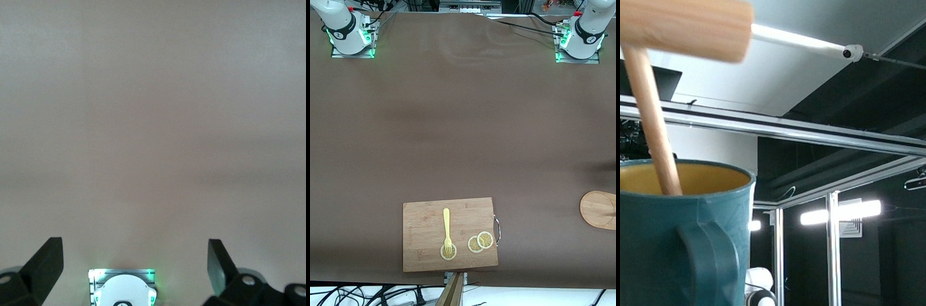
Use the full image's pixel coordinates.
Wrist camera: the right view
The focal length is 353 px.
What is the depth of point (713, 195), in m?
0.135
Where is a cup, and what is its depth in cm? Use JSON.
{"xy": [636, 276], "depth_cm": 14.2}
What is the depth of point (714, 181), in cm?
19.8
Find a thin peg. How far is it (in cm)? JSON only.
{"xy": [649, 111], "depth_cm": 14.8}
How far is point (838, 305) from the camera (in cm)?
141.3
